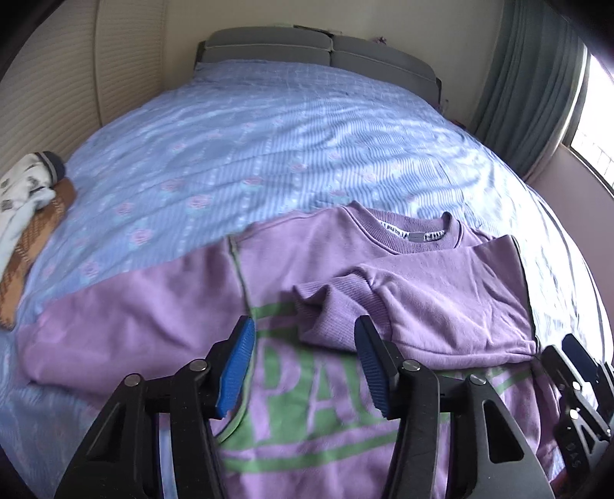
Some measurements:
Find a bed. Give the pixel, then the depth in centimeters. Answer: (292, 126), 40 cm
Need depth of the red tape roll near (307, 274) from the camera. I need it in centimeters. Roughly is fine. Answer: not in view
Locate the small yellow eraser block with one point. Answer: no small yellow eraser block in this image
